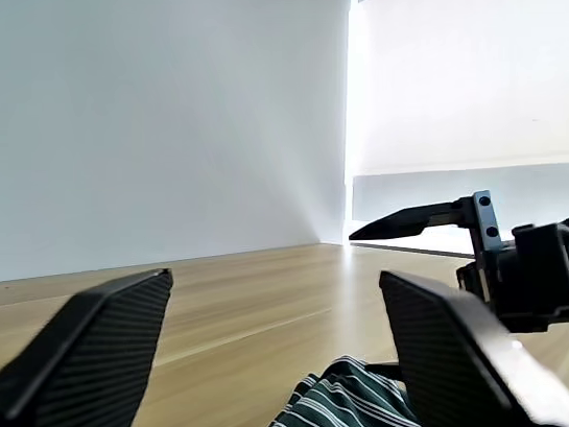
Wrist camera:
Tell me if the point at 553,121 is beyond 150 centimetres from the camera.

No

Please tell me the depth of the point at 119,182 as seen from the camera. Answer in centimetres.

Approximately 64.9 centimetres.

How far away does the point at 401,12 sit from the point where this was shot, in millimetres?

Close to 934 millimetres.

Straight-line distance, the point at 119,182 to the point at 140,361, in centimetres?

Estimated: 65.8 centimetres.

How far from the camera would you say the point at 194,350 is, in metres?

Its depth is about 0.312 metres.

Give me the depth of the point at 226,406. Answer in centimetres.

Roughly 23.0 centimetres from the viewpoint.

